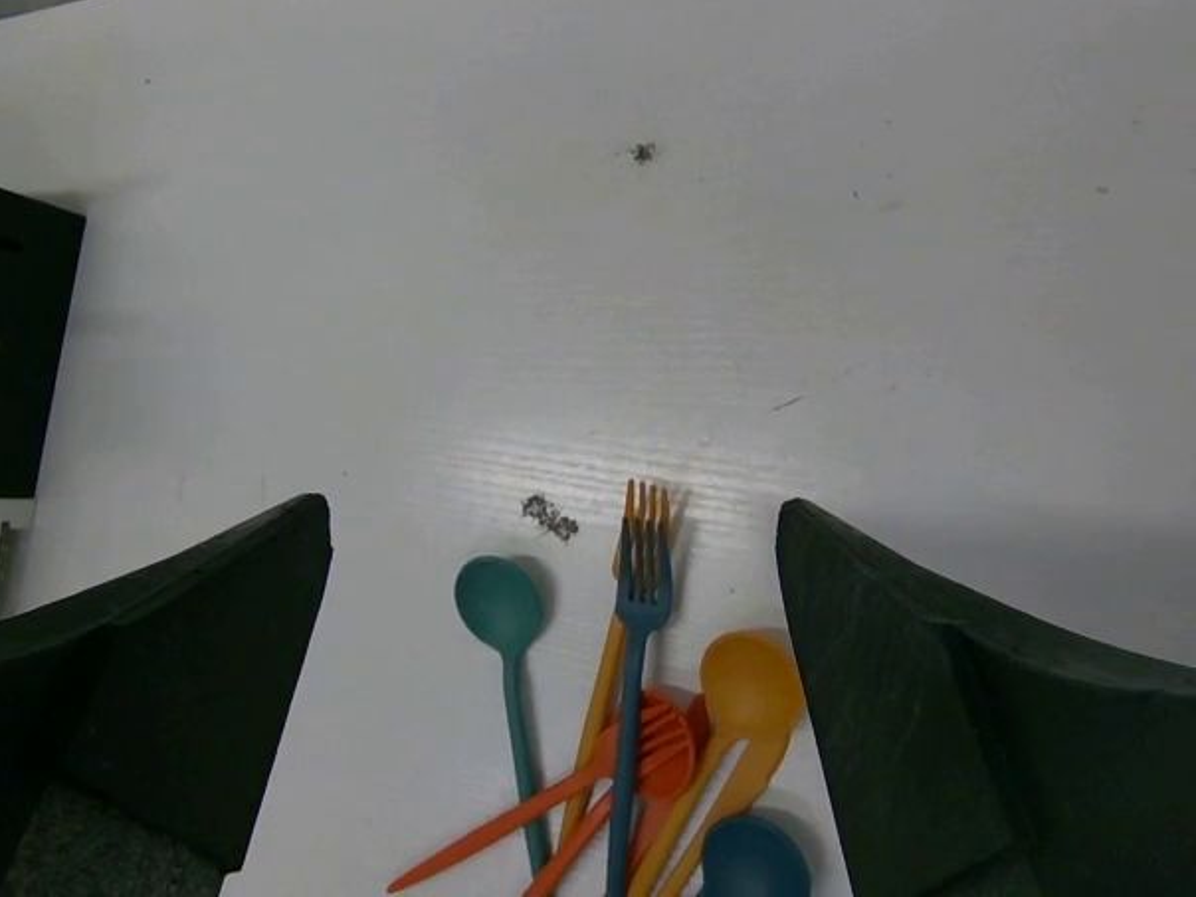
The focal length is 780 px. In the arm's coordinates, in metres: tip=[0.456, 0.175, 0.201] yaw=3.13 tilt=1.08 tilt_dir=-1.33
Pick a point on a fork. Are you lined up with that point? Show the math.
Fork: at (644, 595)
Spot straight below the gripper: (761, 528)
Error right in the picture ≈ -0.048 m
Error up in the picture ≈ -0.027 m
Picture right, in the arm's axes = (cos(yaw), sin(yaw)) = (cos(3.13), sin(3.13)) = (-1.000, 0.012)
Picture up, in the arm's axes = (-sin(yaw), cos(yaw)) = (-0.012, -1.000)
Move = error right · picture right + error up · picture up = -0.048 · (-1.000, 0.012) + (-0.027) · (-0.012, -1.000) = (0.048, 0.026) m
Goal = tip + move = (0.456, 0.175) + (0.048, 0.026) = (0.504, 0.201) m
Distance to move = √(0.048² + 0.026²) = 0.055 m
Lined up (within 0.02 m)? 0.055 ≥ 0.02, so no
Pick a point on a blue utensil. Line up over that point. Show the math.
Blue utensil: at (753, 858)
Spot straight below the gripper: (761, 528)
Error right in the picture ≈ -0.005 m
Error up in the picture ≈ -0.119 m
Picture right, in the arm's axes = (cos(yaw), sin(yaw)) = (cos(3.13), sin(3.13)) = (-1.000, 0.012)
Picture up, in the arm's axes = (-sin(yaw), cos(yaw)) = (-0.012, -1.000)
Move = error right · picture right + error up · picture up = -0.005 · (-1.000, 0.012) + (-0.119) · (-0.012, -1.000) = (0.006, 0.119) m
Goal = tip + move = (0.456, 0.175) + (0.006, 0.119) = (0.462, 0.294) m
Distance to move = √(0.006² + 0.119²) = 0.119 m
Lined up before the move (within 0.02 m)? 0.119 ≥ 0.02, so no
